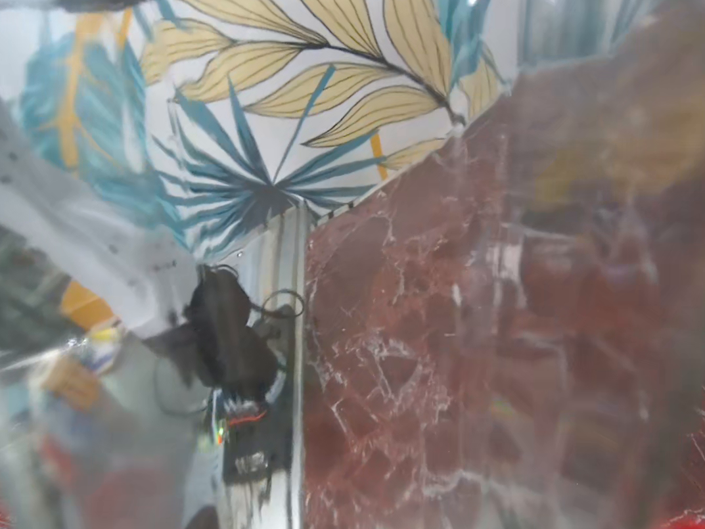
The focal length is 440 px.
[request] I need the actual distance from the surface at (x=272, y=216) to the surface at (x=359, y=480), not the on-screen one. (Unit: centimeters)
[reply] They're about 43.7 cm apart.
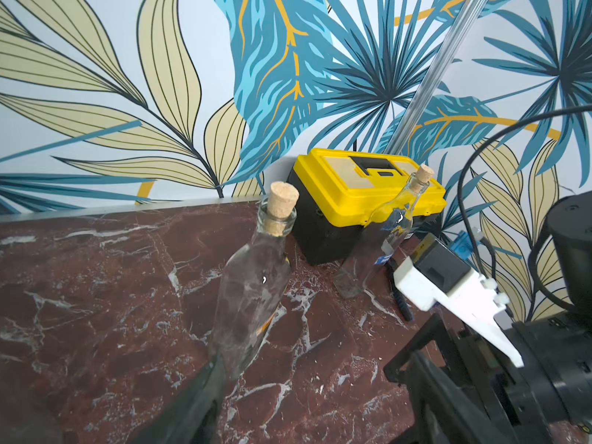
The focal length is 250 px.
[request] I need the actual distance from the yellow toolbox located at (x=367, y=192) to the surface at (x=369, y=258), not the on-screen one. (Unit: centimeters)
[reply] They're about 11.1 cm apart.
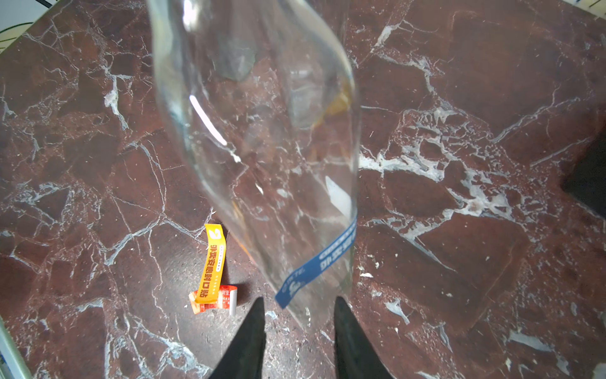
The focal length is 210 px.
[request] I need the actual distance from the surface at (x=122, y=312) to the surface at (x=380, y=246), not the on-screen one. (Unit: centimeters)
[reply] They're about 28.6 cm apart.
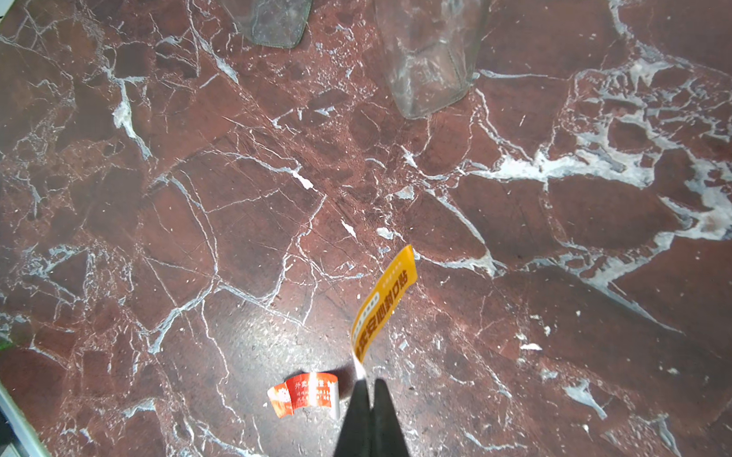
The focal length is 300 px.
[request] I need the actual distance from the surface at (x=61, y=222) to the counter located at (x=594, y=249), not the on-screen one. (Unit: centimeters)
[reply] They're about 45.1 cm apart.
